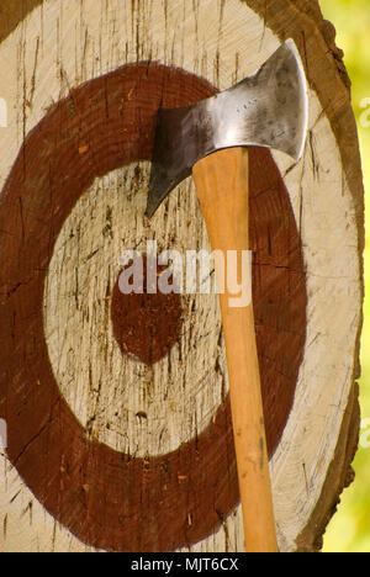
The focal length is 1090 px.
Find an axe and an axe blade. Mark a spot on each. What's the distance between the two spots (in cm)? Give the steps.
Axe: at (228, 228), depth: about 107.2 cm
Axe blade: at (233, 122), depth: about 105.3 cm
Difference in the image plane: about 10.2 cm
Depth difference = 107.2 - 105.3 = 1.9 cm
Total distance = sqrt(difference in the image plane^2 + depth difference^2) = sqrt(10.2^2 + 1.9^2) = 10.4 cm
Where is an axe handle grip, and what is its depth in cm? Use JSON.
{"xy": [241, 340], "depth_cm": 107.3}
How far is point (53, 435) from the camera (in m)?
1.110
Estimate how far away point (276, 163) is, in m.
1.202
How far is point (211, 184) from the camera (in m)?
1.076
